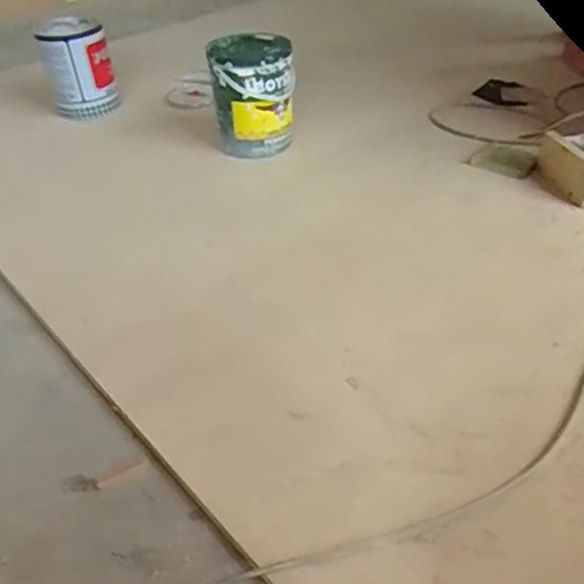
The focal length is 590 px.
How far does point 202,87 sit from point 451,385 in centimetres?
109.5

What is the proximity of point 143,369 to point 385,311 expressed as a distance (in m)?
0.386

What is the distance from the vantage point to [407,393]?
0.730 metres

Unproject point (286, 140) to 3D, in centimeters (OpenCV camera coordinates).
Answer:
(-1.1, -31.8, 124.3)

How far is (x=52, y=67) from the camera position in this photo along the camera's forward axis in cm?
133.4

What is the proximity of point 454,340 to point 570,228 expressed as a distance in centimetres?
39.5

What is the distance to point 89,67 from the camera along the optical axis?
1351 mm

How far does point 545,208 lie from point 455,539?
0.690 meters

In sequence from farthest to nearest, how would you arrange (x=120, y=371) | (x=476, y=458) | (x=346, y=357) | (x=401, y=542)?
(x=120, y=371) > (x=346, y=357) > (x=476, y=458) > (x=401, y=542)

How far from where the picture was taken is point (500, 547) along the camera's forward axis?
573 mm

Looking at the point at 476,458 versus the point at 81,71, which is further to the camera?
the point at 81,71

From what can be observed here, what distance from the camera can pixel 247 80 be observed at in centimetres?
109.6

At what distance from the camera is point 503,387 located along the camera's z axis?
71.1 cm

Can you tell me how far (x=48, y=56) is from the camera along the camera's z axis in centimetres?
128.9

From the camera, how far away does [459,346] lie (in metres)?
0.771

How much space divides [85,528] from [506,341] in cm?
56.4

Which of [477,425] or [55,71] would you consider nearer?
[477,425]

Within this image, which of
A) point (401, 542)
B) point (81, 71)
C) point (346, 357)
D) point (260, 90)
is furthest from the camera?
point (81, 71)

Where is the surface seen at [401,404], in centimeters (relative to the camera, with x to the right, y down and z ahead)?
(13.4, 13.8, 72.1)

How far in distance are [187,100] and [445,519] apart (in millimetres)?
1240

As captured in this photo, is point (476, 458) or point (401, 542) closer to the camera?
point (401, 542)

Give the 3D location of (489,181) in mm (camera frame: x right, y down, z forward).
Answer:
(383, -215, 1146)

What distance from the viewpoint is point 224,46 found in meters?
1.114
